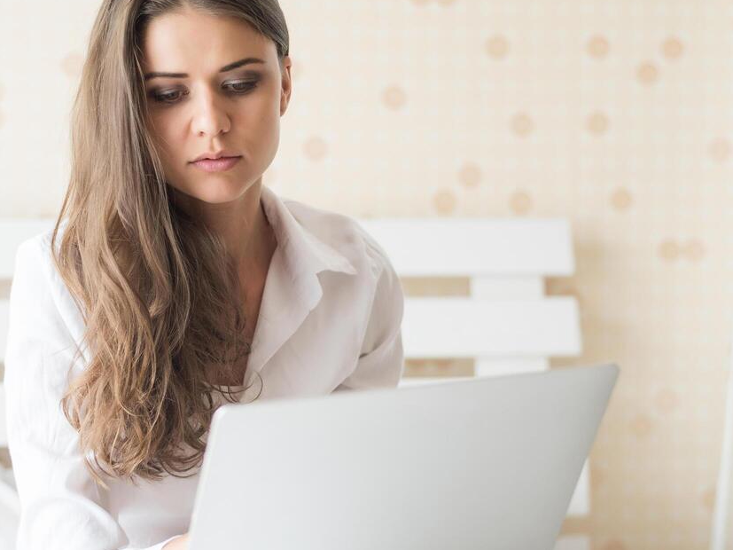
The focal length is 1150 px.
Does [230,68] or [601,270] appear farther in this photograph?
[601,270]

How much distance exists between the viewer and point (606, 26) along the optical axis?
7.39 feet

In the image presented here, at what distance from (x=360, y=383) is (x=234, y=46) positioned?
440mm

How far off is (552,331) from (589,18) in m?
0.62

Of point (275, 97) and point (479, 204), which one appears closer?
point (275, 97)

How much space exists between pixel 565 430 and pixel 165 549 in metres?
0.34

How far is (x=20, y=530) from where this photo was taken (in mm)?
1073

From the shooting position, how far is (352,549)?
2.77 feet

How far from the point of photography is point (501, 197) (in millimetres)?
2234

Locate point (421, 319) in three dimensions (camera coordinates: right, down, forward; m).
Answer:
(0.10, 0.08, 2.13)

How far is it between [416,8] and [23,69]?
746mm

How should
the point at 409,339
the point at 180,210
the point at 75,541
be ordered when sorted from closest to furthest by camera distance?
the point at 75,541
the point at 180,210
the point at 409,339

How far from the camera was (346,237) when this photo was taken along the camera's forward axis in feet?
4.44

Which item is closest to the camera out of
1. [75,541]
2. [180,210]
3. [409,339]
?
[75,541]

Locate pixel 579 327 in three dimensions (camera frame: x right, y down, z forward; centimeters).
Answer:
(40, 10, 218)

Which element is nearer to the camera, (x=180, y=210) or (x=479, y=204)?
(x=180, y=210)

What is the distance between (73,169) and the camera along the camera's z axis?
1148mm

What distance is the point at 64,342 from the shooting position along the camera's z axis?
3.60 ft

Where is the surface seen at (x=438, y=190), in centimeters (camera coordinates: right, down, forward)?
(14, -16, 221)

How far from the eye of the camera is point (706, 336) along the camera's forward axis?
232 centimetres

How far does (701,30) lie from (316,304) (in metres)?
1.35

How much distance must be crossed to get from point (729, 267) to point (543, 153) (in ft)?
1.45

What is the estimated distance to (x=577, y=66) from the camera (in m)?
2.24
